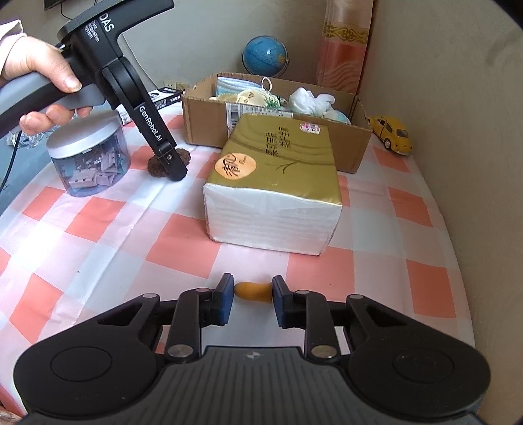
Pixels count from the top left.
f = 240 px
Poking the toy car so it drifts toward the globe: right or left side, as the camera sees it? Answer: Right.
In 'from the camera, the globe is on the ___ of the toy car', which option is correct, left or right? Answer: Left.
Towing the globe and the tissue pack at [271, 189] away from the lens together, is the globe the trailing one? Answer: No.
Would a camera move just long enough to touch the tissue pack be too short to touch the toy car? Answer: Yes.
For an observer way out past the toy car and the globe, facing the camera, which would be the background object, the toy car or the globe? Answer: The toy car.
